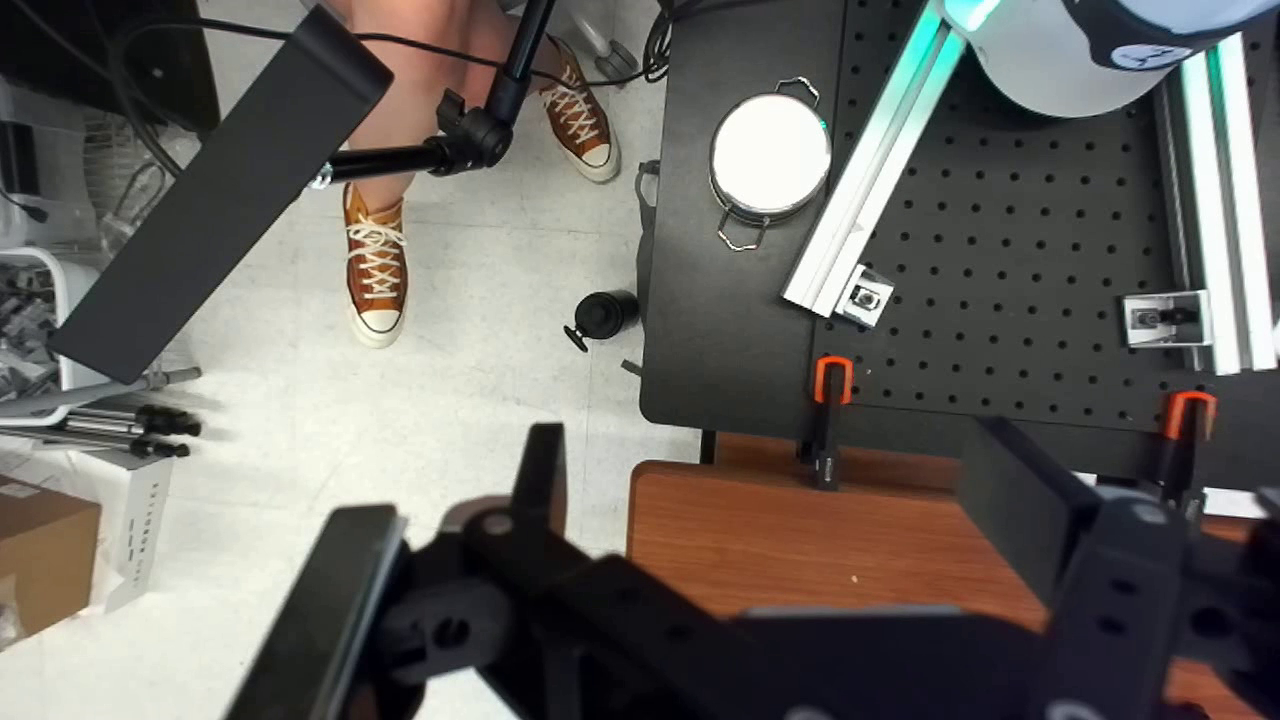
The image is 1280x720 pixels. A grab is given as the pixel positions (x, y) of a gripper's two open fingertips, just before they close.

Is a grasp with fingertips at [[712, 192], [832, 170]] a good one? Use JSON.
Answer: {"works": true}

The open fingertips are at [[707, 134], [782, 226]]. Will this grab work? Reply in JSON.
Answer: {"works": true}

